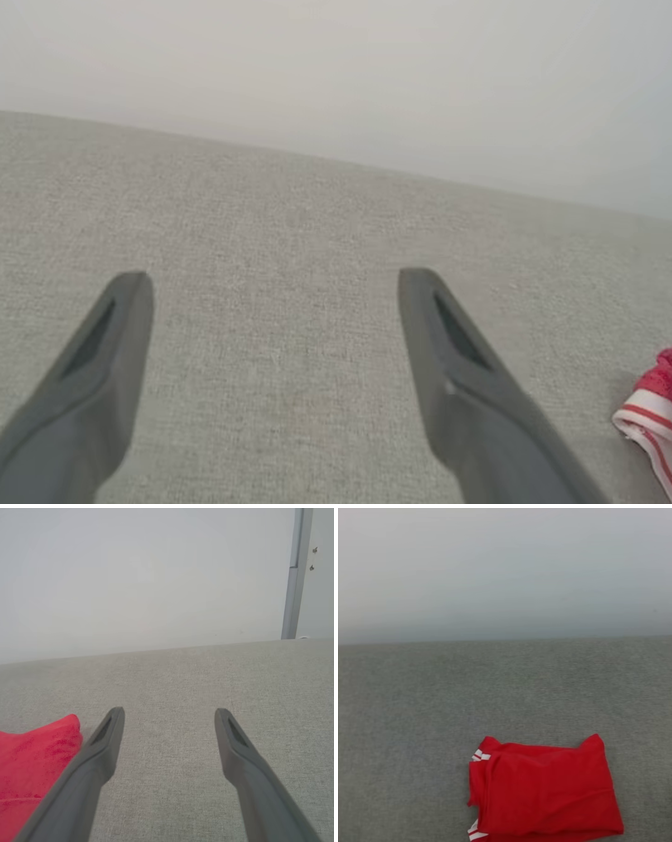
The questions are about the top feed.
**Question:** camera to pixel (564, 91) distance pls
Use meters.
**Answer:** 0.650 meters

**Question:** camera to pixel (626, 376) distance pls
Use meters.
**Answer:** 0.304 meters

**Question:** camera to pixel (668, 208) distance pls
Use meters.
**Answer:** 0.745 meters

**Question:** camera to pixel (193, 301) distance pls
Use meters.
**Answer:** 0.299 meters

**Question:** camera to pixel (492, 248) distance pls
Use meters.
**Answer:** 0.368 meters

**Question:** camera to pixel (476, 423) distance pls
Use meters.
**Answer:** 0.075 meters

